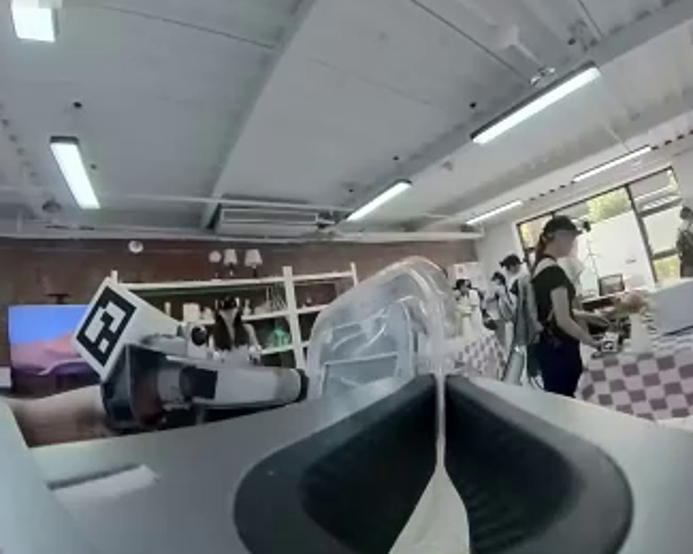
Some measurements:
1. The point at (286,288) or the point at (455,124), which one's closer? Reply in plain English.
The point at (455,124) is nearer the lens.
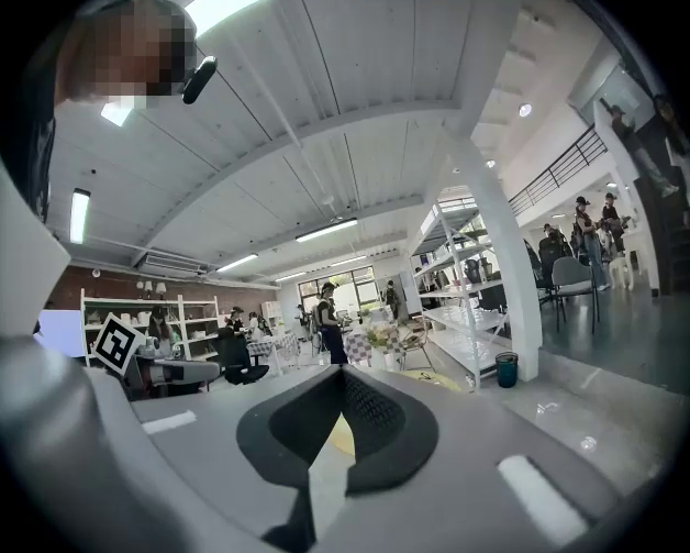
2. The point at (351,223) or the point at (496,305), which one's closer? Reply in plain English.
The point at (496,305) is nearer the lens.
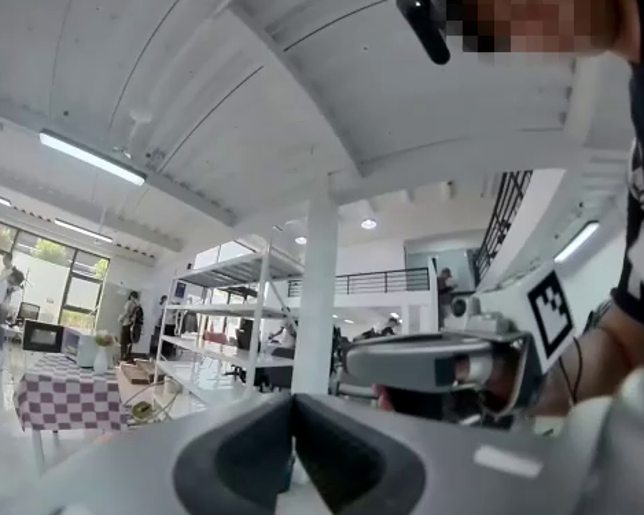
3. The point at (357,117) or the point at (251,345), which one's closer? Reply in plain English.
The point at (251,345) is nearer the lens.
